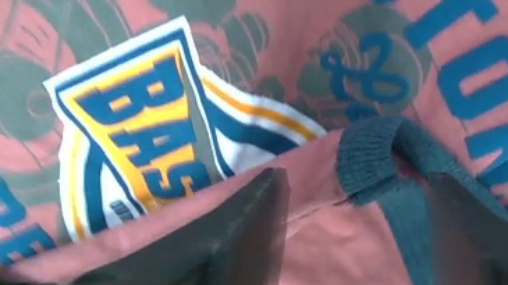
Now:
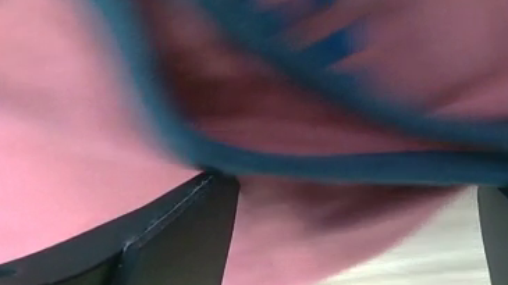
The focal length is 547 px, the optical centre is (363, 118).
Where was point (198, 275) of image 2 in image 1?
on the gripper
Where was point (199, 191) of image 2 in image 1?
on the gripper
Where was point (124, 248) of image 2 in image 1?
on the gripper
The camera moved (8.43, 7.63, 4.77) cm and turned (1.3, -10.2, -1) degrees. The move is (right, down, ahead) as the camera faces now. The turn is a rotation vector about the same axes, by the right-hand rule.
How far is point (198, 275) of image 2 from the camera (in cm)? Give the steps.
Same point in image 1: it moves with the camera, so can't triangulate
Estimated depth: about 12.0 cm
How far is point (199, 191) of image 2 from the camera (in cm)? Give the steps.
Same point in image 1: it moves with the camera, so can't triangulate
Estimated depth: about 12.4 cm
